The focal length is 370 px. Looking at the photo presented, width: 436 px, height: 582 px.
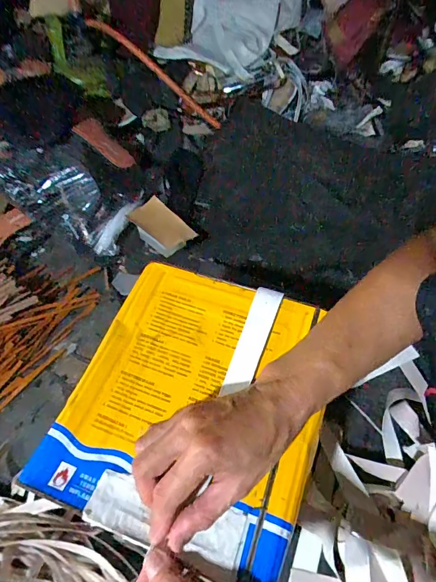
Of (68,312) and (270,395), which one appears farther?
(68,312)

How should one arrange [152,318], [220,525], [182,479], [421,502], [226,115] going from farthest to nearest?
[226,115]
[421,502]
[152,318]
[220,525]
[182,479]

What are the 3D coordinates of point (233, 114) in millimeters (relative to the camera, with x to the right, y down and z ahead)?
(43, -484, 1017)

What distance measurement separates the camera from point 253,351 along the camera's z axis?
37.8 centimetres

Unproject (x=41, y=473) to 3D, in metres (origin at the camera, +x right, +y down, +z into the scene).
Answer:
(-0.151, 0.156, 0.318)

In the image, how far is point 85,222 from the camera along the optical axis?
0.825 metres

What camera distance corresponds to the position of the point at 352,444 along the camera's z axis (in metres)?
0.522

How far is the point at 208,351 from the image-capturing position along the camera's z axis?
0.383m

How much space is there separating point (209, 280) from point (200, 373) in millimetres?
107

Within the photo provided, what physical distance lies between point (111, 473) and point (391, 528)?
0.359 metres

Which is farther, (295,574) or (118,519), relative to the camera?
(295,574)

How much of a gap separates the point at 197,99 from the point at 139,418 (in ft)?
3.144

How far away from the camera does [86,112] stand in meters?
0.818

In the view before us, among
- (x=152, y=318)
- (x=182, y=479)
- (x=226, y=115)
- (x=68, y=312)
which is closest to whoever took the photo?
(x=182, y=479)

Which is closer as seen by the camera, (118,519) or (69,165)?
(118,519)

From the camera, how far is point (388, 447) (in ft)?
1.694

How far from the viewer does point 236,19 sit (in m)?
1.183

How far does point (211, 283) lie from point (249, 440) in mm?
191

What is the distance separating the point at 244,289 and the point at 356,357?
14.0cm

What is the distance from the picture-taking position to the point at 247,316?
0.400 metres

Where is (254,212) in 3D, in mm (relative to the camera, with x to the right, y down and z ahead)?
(91, -194, 925)

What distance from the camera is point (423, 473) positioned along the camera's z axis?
46.2 centimetres

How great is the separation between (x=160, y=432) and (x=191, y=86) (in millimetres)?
1100
